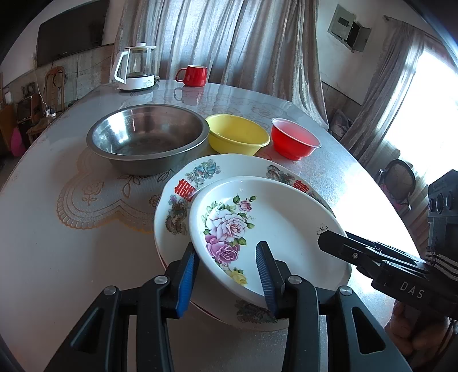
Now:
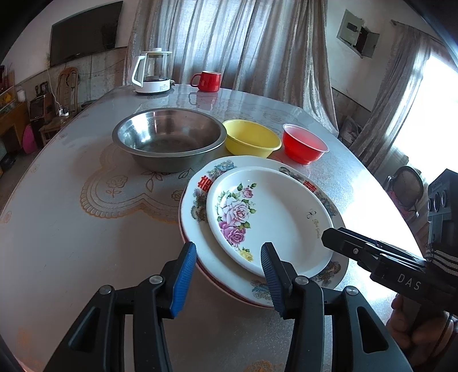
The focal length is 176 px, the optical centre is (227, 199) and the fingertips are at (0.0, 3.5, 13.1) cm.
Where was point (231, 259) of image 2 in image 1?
[215, 278]
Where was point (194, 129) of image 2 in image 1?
[175, 126]
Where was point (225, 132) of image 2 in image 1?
[207, 128]
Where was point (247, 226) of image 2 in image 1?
[242, 242]
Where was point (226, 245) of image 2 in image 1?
[211, 264]
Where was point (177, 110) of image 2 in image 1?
[156, 106]
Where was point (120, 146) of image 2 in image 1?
[95, 151]
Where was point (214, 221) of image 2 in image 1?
[197, 234]
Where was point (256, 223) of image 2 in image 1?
[254, 238]
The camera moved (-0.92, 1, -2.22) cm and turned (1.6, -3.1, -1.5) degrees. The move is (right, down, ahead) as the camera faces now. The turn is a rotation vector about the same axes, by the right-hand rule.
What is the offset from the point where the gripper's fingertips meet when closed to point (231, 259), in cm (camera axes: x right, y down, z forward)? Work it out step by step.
In image 1: (215, 278)
Lens distortion: too large to triangulate
Depth by eye: about 13.9 cm
Right of the camera: about 0.3 cm
Down from the camera: about 4.9 cm
Offset = (right, down, depth) - fingertips = (0.3, 4.9, 13.9) - (0.0, 3.5, 13.1) = (0.3, 1.4, 0.8) cm
Would the fingertips close on that exact spot? maybe
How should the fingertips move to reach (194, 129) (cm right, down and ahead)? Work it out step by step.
In image 1: (175, 126)
Lens distortion: small
Corrected for the turn = (175, 126) rotated by (-1.6, 3.1, 1.5) degrees = (188, 131)
Disparity in x = 188 - 194 = -6 px, too small to triangulate
Depth by eye: about 28.8 cm
Right of the camera: about -5.7 cm
Down from the camera: about -12.3 cm
Offset = (right, down, depth) - fingertips = (-5.7, -12.3, 28.8) - (0.0, 3.5, 13.1) = (-5.7, -15.8, 15.7) cm
Would the fingertips close on that exact spot? no
